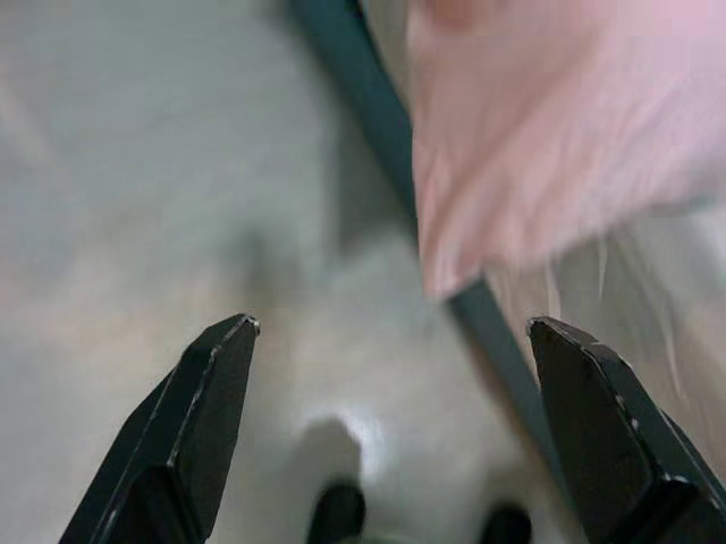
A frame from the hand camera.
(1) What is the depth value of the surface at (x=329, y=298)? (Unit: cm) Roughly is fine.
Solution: It's 69 centimeters away.
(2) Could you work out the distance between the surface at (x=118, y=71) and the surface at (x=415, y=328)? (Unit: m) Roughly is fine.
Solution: About 0.69 meters, straight-line.
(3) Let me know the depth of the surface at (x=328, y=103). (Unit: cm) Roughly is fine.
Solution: The surface at (x=328, y=103) sits about 82 centimeters away.
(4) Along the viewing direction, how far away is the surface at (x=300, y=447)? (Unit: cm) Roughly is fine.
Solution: Maybe 64 centimeters.
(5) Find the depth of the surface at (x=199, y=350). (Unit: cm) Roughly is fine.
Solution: Roughly 9 centimeters.
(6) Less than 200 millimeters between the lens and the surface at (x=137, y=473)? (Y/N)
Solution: Y.
